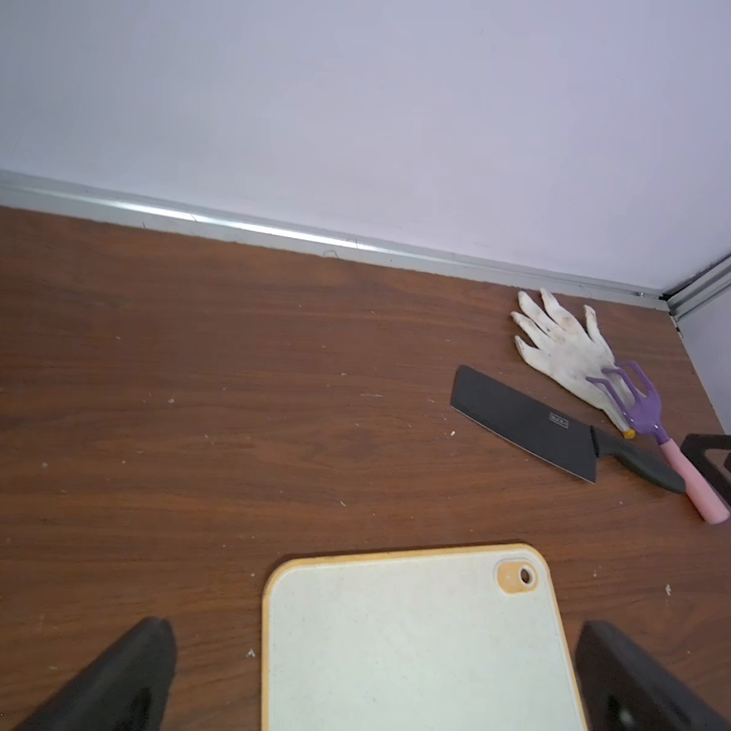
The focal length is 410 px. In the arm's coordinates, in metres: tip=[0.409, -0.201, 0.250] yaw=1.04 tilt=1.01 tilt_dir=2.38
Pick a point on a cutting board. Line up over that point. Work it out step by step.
Cutting board: pixel (409, 646)
Going straight down, the gripper lands at: (265, 630)
Offset right in the image ≈ 0.108 m
Offset up in the image ≈ -0.011 m
Image right, in the arm's axes = (cos(yaw), sin(yaw)) = (cos(1.04), sin(1.04)) = (0.506, 0.862)
Image up, in the arm's axes = (-sin(yaw), cos(yaw)) = (-0.862, 0.506)
Move = offset right × image right + offset up × image up = 0.108 × (0.506, 0.862) + (-0.011) × (-0.862, 0.506) = (0.064, 0.088) m
Target = tip + move = (0.409, -0.201) + (0.064, 0.088) = (0.473, -0.113) m
Distance to move = √(0.064² + 0.088²) = 0.109 m
Lined up before moving (within 0.02 m)? 0.109 ≥ 0.02, so no
